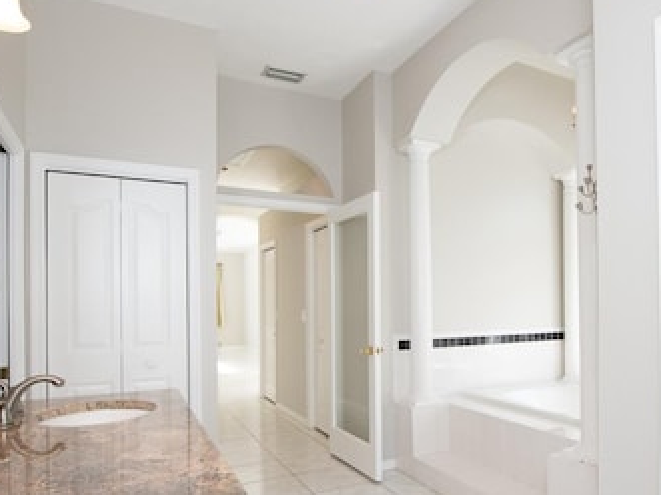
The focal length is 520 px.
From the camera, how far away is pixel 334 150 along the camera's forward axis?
4412 millimetres

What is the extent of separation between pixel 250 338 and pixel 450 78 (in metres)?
10.2

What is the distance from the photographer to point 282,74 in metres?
4.09

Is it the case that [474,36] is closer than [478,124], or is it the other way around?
[474,36]

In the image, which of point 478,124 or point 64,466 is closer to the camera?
point 64,466

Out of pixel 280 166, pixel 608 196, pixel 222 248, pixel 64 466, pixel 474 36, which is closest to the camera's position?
pixel 64 466

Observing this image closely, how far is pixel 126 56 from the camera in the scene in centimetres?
344

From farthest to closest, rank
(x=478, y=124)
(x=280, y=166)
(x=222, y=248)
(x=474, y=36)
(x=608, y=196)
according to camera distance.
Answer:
(x=222, y=248), (x=280, y=166), (x=478, y=124), (x=474, y=36), (x=608, y=196)

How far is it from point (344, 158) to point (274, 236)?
2.48m

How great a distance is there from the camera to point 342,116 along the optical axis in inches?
175

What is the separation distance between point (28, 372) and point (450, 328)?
2725 millimetres

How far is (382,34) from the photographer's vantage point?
344cm

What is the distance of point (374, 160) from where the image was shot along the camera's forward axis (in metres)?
3.86

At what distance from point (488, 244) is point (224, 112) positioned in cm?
231

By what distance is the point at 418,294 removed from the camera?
363cm

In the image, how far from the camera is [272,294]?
7010 millimetres

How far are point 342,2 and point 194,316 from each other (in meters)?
2.00

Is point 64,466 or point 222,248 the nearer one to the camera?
point 64,466

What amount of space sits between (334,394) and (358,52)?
2529 millimetres

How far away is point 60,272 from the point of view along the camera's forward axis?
3176 mm

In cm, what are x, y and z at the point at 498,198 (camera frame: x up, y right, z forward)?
(44, 151, 449)

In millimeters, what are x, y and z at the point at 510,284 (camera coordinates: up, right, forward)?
(-331, 1623, 4424)

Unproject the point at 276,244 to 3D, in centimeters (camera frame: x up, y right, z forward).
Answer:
(0, -57, 658)
